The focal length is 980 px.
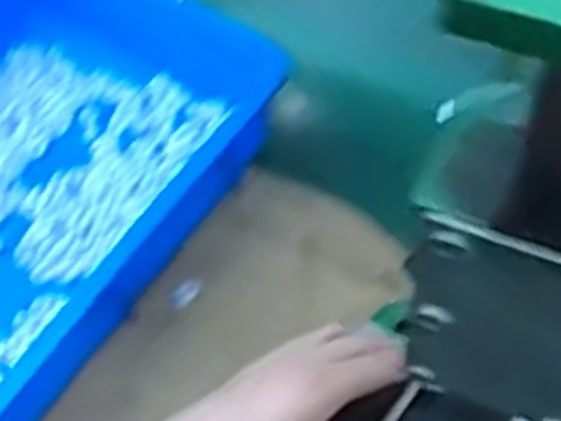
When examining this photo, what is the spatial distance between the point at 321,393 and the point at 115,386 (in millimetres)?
224

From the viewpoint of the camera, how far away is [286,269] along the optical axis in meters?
0.679

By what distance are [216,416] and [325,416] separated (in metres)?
0.056

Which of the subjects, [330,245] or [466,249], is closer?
[466,249]

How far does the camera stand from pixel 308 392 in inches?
19.47

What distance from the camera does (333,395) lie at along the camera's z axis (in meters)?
0.501

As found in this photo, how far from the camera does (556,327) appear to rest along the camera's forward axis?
0.322 meters

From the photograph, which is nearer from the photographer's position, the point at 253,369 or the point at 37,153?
the point at 253,369

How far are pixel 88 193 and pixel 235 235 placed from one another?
0.125 meters

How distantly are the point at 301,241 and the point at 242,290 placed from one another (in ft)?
0.183

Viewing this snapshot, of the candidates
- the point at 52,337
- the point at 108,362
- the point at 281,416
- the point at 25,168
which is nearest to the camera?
the point at 281,416

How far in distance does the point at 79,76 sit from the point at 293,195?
8.24 inches

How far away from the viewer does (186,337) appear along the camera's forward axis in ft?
2.233

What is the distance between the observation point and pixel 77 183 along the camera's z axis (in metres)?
0.743

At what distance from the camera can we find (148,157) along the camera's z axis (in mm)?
753

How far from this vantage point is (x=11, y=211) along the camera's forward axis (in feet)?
2.421

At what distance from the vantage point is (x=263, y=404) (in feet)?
1.624

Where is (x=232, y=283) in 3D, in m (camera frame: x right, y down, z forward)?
(-0.034, 0.051, 0.687)

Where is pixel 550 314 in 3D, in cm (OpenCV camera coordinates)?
(8.6, 3.3, 31.7)

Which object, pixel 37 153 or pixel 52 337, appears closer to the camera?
pixel 52 337

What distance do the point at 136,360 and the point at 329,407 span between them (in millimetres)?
218

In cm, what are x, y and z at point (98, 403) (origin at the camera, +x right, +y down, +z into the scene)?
(-12.5, 13.2, 66.8)

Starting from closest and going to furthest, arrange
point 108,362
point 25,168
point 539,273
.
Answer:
point 539,273, point 108,362, point 25,168
